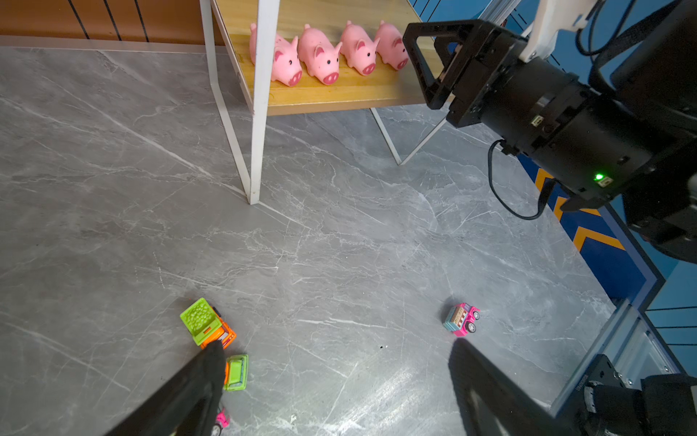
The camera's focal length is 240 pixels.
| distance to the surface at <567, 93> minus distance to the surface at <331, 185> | -22.0 cm |
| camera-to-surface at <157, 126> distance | 32.9 cm |
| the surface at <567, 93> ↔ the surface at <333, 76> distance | 18.3 cm |
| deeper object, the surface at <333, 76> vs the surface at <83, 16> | the surface at <83, 16> |
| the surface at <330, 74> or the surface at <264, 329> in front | the surface at <330, 74> |
